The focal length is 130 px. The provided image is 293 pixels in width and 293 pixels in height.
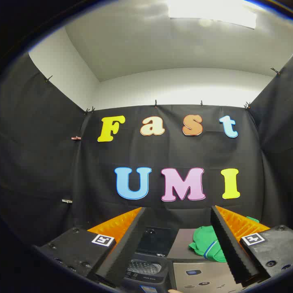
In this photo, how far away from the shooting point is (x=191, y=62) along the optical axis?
168.6 cm

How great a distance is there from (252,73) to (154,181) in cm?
268.5

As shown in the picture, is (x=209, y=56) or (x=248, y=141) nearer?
(x=248, y=141)

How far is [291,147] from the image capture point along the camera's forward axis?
48.6cm

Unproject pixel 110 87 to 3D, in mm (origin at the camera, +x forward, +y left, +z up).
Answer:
(1986, 663, 1108)

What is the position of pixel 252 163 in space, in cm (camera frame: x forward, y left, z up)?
(86.3, -88.4, -16.2)

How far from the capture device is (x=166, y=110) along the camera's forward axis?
1.30 metres

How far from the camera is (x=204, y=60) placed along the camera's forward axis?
1.57m

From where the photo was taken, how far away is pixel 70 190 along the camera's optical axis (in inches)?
40.44

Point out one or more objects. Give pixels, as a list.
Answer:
- washing machine (148, 264)
- ceiling light (211, 10)

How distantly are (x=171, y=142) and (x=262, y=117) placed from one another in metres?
0.92

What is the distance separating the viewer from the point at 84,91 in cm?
186.3

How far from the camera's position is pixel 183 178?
3.169 feet

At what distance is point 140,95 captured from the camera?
168.4 cm

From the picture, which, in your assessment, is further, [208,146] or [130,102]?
[130,102]

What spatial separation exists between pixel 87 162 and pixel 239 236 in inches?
50.60

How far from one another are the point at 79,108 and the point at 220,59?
2.19 meters

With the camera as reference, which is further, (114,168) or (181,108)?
(181,108)
